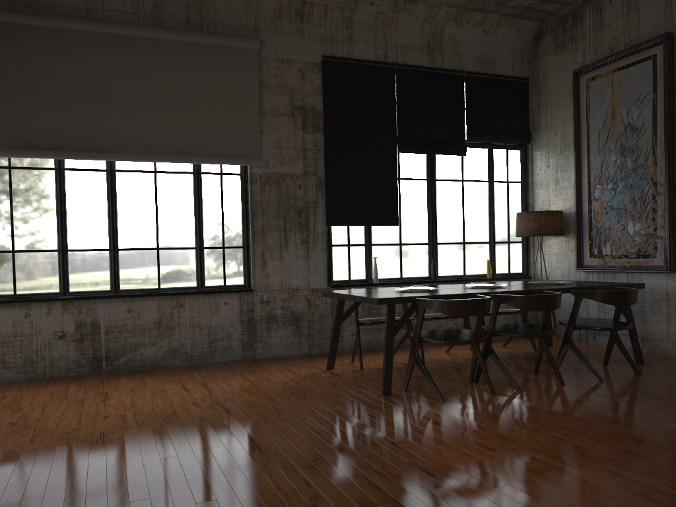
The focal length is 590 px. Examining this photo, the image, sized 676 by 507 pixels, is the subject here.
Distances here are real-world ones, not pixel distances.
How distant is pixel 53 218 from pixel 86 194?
501 mm

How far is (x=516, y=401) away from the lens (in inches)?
221

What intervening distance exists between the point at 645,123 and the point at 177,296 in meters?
6.77

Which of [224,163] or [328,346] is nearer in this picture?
[224,163]

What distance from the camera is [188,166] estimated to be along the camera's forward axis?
8.05 m

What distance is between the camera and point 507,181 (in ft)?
33.0

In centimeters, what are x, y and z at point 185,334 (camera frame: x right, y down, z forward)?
(-208, 84, 797)

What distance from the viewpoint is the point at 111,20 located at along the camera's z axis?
7.56 m

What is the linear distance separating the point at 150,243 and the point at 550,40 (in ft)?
23.4

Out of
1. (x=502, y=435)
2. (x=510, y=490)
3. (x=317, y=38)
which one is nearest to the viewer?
(x=510, y=490)

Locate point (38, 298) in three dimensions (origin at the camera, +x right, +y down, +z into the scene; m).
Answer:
(-3.76, 0.32, 7.35)

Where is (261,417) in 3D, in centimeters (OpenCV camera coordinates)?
(-69, 131, 527)

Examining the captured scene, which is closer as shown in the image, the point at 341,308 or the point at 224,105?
the point at 341,308

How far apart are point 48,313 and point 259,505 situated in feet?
16.8

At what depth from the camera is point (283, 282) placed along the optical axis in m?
8.48

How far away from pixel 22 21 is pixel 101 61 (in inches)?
37.5

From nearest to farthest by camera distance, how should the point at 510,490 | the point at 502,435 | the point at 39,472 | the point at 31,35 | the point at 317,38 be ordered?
1. the point at 510,490
2. the point at 39,472
3. the point at 502,435
4. the point at 31,35
5. the point at 317,38

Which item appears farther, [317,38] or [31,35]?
[317,38]

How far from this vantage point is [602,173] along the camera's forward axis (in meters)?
8.65

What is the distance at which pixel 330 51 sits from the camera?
869 centimetres

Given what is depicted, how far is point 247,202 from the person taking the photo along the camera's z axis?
8343mm

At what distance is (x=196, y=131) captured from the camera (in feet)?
26.1

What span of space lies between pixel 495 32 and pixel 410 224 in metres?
3.52
